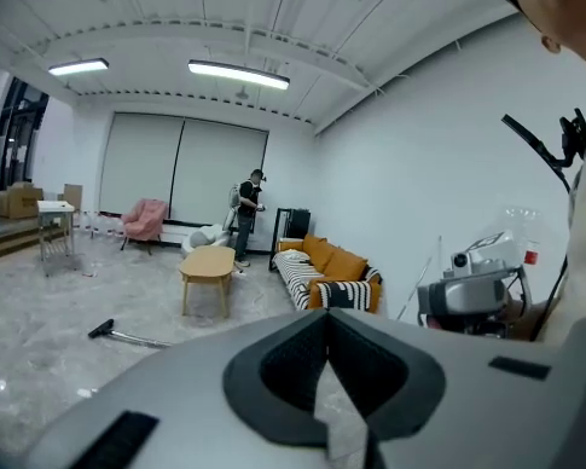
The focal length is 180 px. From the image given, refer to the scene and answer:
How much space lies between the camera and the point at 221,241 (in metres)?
3.031

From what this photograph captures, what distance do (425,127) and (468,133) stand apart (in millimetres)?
423

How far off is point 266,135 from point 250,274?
9.171 feet

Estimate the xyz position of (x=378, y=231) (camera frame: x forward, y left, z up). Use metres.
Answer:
(1.714, -0.857, 0.024)

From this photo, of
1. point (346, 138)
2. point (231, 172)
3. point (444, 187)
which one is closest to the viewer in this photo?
point (444, 187)

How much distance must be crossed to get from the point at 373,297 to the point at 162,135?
14.896 ft

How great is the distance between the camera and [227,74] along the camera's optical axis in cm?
164.1

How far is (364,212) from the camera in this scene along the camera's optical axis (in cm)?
197.7

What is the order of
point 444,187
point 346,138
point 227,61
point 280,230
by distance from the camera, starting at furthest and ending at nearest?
point 280,230, point 346,138, point 227,61, point 444,187

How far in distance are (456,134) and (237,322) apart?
242.6 cm

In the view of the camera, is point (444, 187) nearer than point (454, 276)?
No

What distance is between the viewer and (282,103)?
9.474 ft

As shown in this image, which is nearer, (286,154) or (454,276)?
(454,276)

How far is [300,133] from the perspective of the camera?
11.630 ft

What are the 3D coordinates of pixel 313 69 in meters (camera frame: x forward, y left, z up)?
(1.588, -0.163, 1.826)

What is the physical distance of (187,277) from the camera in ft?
5.150

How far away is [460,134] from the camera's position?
2.826ft

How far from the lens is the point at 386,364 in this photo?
0.060 metres

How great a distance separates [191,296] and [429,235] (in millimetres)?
2399

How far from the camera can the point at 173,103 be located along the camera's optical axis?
288.4 centimetres

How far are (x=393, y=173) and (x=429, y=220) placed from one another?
25.29 inches

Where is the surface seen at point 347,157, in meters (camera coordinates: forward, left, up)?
(2.416, -0.760, 1.105)

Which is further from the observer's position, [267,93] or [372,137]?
[267,93]
